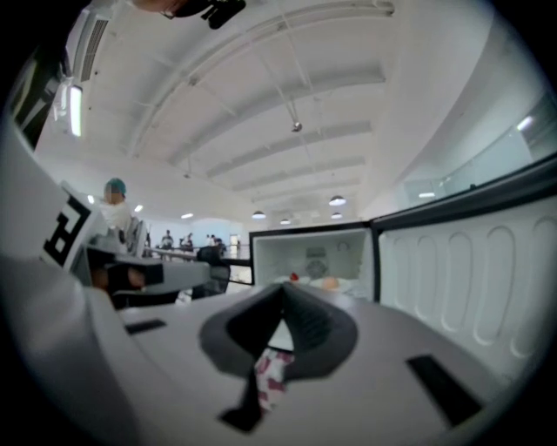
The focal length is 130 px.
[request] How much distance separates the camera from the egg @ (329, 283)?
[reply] 41.2 cm
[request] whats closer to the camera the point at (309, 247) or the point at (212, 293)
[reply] the point at (309, 247)
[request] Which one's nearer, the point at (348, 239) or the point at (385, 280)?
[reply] the point at (385, 280)
